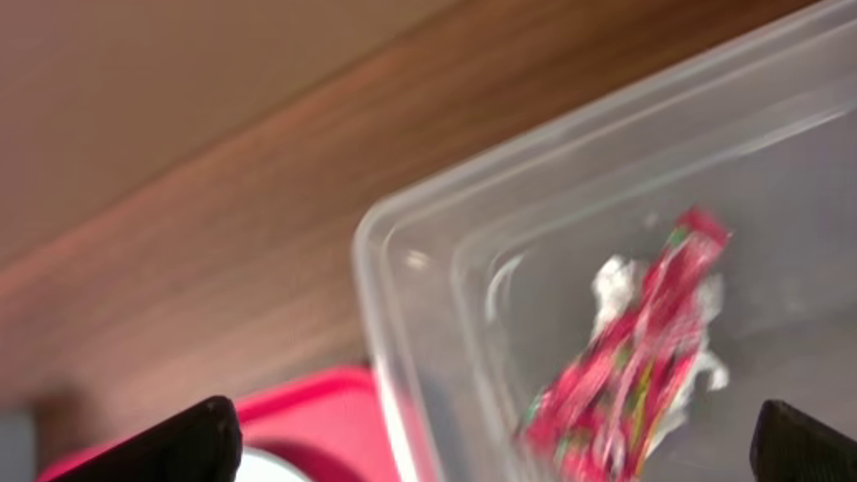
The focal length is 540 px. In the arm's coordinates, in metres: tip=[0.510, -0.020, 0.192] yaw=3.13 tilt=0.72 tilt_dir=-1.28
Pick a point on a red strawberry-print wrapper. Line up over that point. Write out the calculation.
Red strawberry-print wrapper: at (593, 416)
Where the gripper would land: (580, 392)
Gap right in the picture ≈ 0.005 m
Gap up in the picture ≈ -0.009 m
Picture right, in the arm's axes = (cos(yaw), sin(yaw)) = (cos(3.13), sin(3.13)) = (-1.000, 0.012)
Picture up, in the arm's axes = (-sin(yaw), cos(yaw)) = (-0.012, -1.000)
Move = gap right · picture right + gap up · picture up = 0.005 · (-1.000, 0.012) + (-0.009) · (-0.012, -1.000) = (-0.005, 0.009) m
Goal = tip + move = (0.510, -0.020) + (-0.005, 0.009) = (0.505, -0.011) m
Length of the move = √((-0.005)² + 0.009²) = 0.010 m
Lined up to begin with (within 0.02 m)? 0.010 < 0.02, so yes
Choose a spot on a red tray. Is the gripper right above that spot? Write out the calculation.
Red tray: at (311, 420)
Where the gripper would land: (580, 392)
Gap right in the picture ≈ -0.165 m
Gap up in the picture ≈ -0.021 m
Picture right, in the arm's axes = (cos(yaw), sin(yaw)) = (cos(3.13), sin(3.13)) = (-1.000, 0.012)
Picture up, in the arm's axes = (-sin(yaw), cos(yaw)) = (-0.012, -1.000)
Move = gap right · picture right + gap up · picture up = -0.165 · (-1.000, 0.012) + (-0.021) · (-0.012, -1.000) = (0.165, 0.019) m
Goal = tip + move = (0.510, -0.020) + (0.165, 0.019) = (0.675, -0.001) m
Length of the move = √(0.165² + 0.019²) = 0.166 m
Lined up (within 0.02 m)? 0.166 ≥ 0.02, so no
